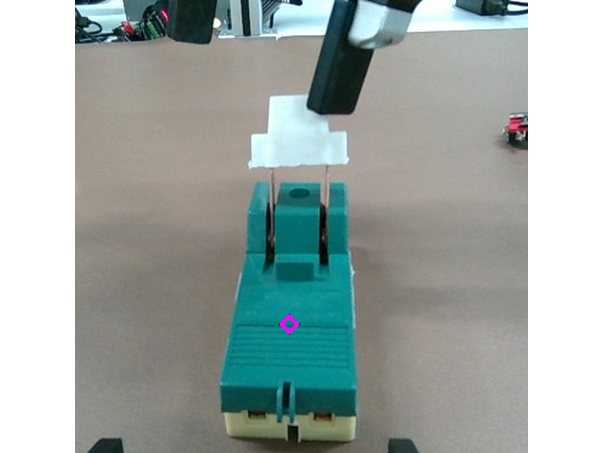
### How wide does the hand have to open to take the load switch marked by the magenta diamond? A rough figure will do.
approx. 4 centimetres

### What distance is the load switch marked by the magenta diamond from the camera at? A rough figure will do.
approx. 17 centimetres

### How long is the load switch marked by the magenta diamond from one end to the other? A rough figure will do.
approx. 14 centimetres

